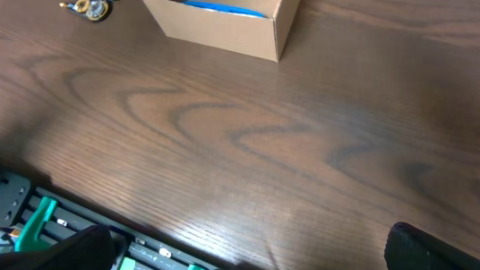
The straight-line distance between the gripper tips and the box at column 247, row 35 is 34 centimetres.
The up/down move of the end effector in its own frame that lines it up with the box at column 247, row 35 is 4 centimetres up.
